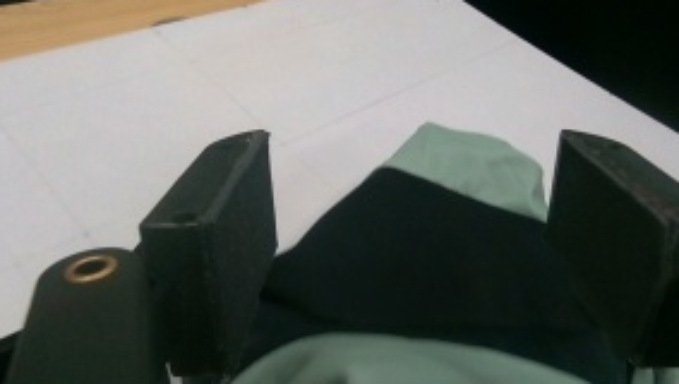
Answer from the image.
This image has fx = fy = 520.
Of the pair the surface at (x=123, y=219) and the surface at (x=195, y=46), the one farther out is the surface at (x=195, y=46).
The camera's distance to the surface at (x=363, y=22) is greater than its distance to the surface at (x=3, y=186) by 178mm.
As the crow flies, the surface at (x=363, y=22) to the surface at (x=169, y=294) is 412mm.
